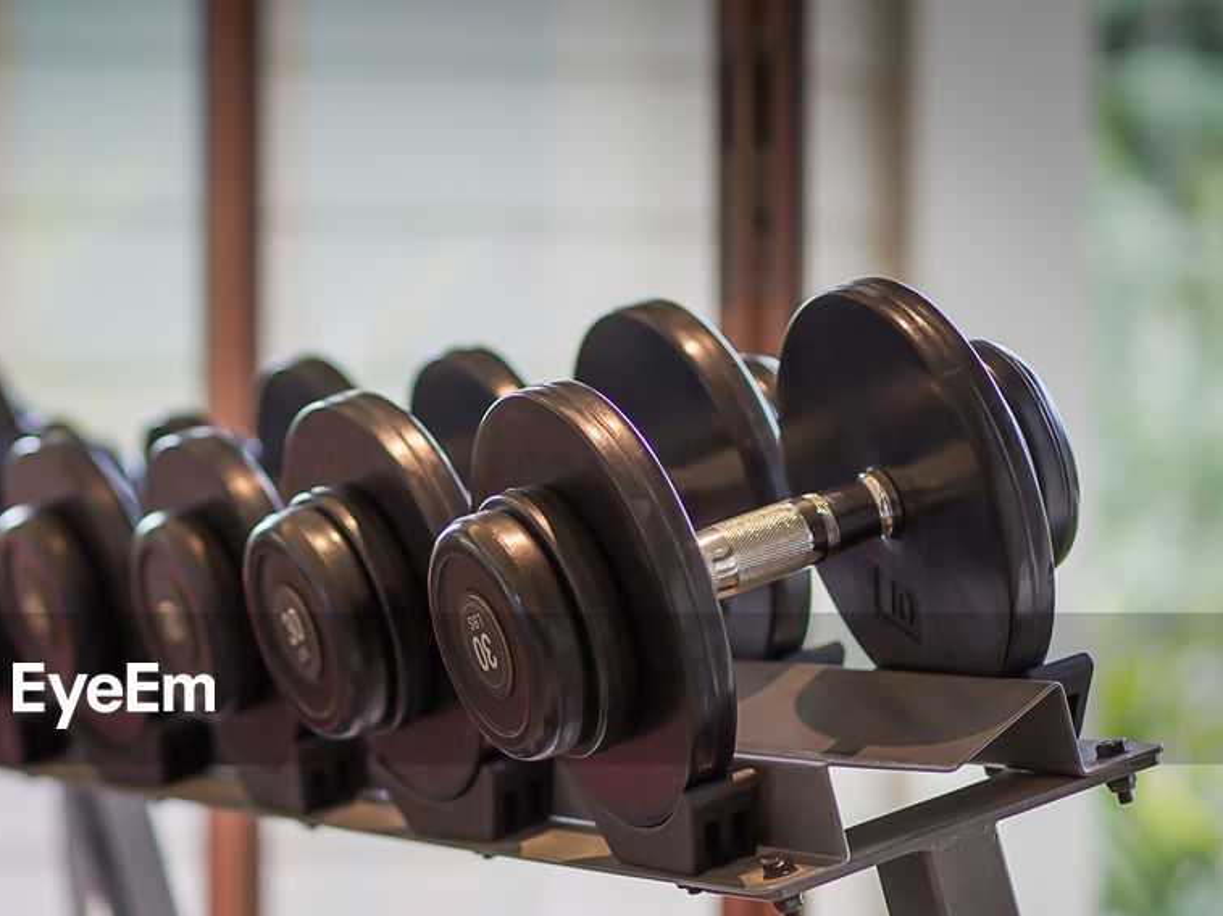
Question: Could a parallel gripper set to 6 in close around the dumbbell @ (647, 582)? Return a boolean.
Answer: false

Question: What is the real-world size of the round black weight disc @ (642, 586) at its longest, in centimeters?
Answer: 21.2 cm

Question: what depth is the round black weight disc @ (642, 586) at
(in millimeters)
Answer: 1367 mm

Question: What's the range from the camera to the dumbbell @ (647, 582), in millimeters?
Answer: 1363 mm

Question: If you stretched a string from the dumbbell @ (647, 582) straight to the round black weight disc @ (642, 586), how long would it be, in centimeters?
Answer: 0.4 cm

